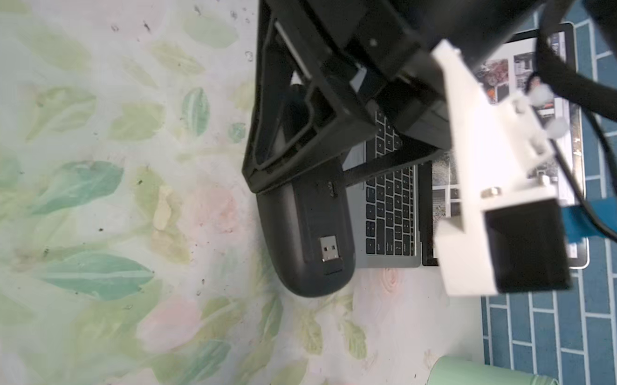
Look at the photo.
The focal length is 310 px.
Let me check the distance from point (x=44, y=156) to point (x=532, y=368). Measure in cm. Just about 71.8cm.
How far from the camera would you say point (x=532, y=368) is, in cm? It's roughly 50.2cm from the lens.
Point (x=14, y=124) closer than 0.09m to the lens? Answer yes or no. no
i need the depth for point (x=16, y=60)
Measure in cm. It's roughly 21.0cm from the lens.
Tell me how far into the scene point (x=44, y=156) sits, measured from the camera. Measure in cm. 21.0cm or so.
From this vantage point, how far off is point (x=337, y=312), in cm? It's roughly 32.7cm from the lens.
